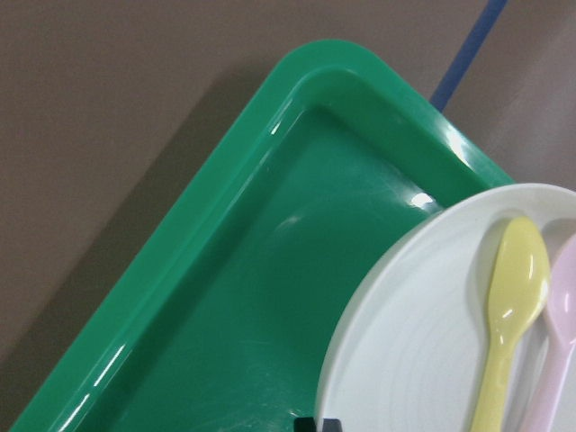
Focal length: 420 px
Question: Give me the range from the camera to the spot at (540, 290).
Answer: 16.9 centimetres

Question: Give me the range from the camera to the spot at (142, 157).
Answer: 19.3 centimetres

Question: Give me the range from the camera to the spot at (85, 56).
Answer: 18.4 centimetres

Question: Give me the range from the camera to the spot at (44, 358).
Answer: 18.6 centimetres

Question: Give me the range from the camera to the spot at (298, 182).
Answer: 21.0 centimetres

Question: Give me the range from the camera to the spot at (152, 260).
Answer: 17.0 centimetres

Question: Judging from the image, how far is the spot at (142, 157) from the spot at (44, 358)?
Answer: 10.0 centimetres

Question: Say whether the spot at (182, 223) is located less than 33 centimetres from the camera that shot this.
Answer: Yes

